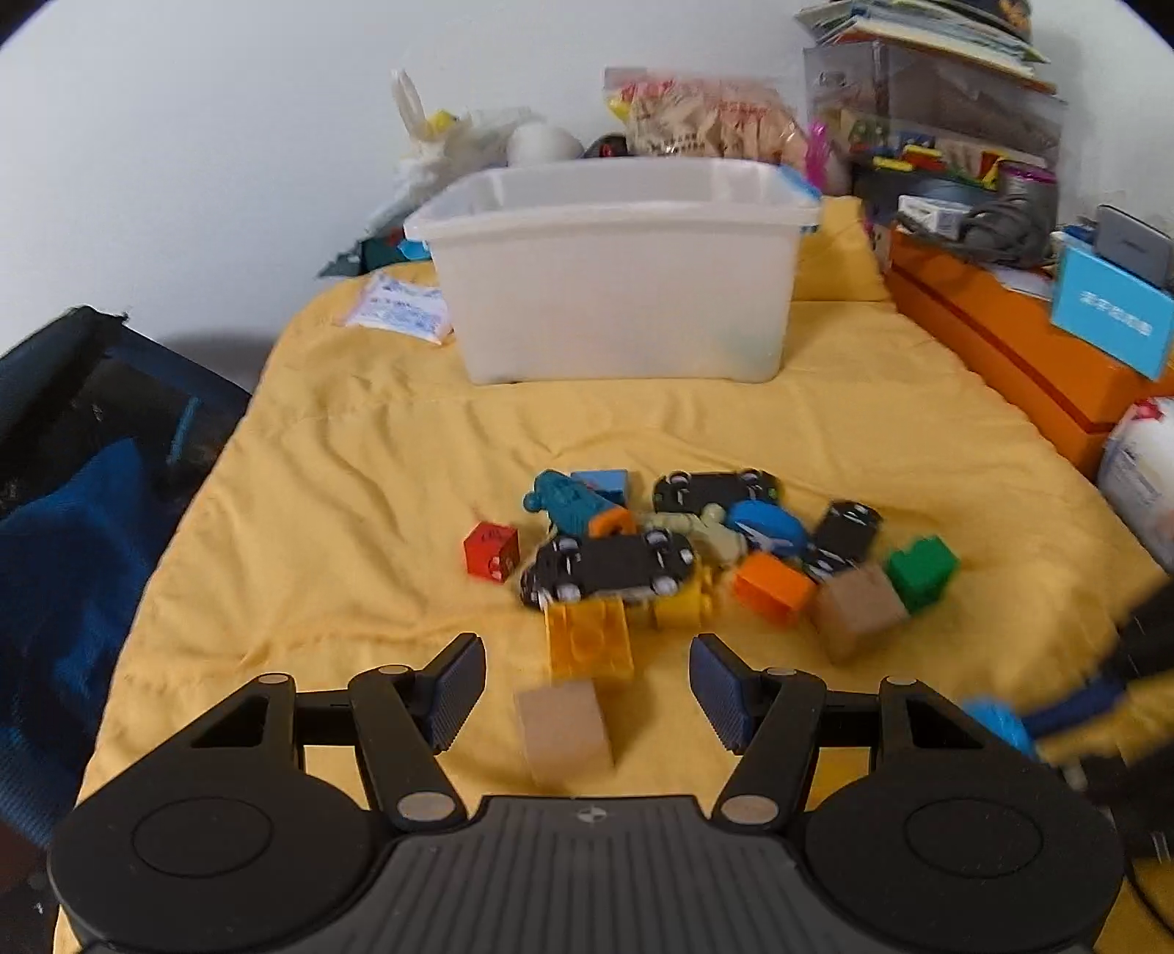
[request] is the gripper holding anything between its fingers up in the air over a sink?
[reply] no, there's no sink
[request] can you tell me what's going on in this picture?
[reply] a black two-fingered gripper is facing a pile of small toys and blocks on a yellow cloth, with a plastic tub and assorted clutter behind them.
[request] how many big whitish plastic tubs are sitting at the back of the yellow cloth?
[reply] just one
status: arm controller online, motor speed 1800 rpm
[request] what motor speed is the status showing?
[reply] the motor speed is 1800 rpm.
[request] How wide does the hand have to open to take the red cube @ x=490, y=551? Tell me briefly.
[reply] From the image, the width of the red cube @ x=490, y=551 is estimated at 2.9 centimeters.
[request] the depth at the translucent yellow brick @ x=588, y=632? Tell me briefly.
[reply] The translucent yellow brick @ x=588, y=632 sits 21.1 centimeters from the camera.
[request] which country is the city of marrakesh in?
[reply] morocco
